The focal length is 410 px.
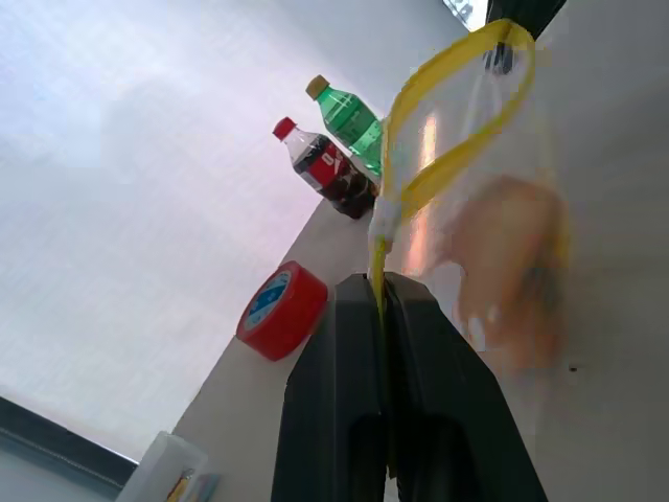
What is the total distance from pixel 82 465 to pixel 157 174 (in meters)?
0.516

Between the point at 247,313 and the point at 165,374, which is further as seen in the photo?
the point at 165,374

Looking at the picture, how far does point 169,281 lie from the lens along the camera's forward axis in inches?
30.29

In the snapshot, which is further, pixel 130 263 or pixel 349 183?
pixel 130 263

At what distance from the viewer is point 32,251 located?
66.3 cm

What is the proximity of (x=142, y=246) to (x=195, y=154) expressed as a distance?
197mm

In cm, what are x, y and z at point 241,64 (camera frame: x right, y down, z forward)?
(-18.2, -36.8, 80.0)

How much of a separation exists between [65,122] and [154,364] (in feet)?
1.450

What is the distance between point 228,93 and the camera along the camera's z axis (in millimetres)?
794

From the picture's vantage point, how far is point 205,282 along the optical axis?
792 mm

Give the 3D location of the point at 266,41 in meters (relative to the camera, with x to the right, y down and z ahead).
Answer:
(-0.138, -0.421, 0.816)

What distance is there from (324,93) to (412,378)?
0.519m

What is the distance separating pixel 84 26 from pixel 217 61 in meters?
0.220

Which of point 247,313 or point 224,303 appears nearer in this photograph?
point 247,313

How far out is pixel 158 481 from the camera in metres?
0.428

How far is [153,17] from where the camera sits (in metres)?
0.723

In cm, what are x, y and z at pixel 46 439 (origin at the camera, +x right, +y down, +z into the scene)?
(-47.0, 30.3, 66.5)

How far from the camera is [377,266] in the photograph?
91 mm

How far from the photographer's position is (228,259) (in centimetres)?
81.2

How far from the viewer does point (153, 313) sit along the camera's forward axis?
0.755 meters

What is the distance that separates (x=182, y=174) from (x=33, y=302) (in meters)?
0.324
